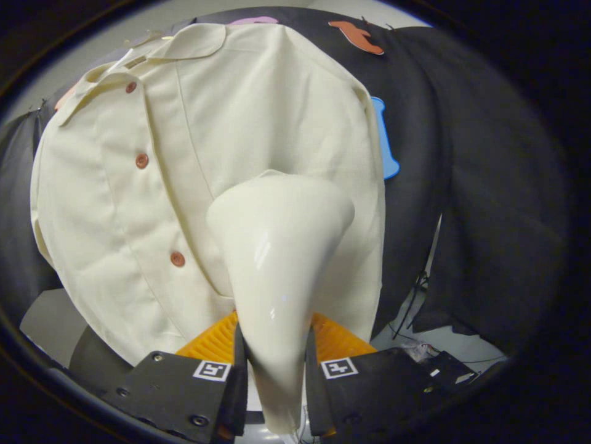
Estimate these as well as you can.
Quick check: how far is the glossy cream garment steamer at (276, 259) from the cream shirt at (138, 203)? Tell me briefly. Approximately 0.135 m.
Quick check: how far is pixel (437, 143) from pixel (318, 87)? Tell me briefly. Approximately 0.629 m.
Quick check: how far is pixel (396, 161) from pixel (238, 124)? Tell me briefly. Approximately 0.549 m.
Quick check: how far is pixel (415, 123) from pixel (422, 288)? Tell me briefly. Approximately 0.950 m.
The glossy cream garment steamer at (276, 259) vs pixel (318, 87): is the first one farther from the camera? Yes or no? no
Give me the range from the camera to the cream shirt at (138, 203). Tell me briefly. Somewhere near 0.134 m.
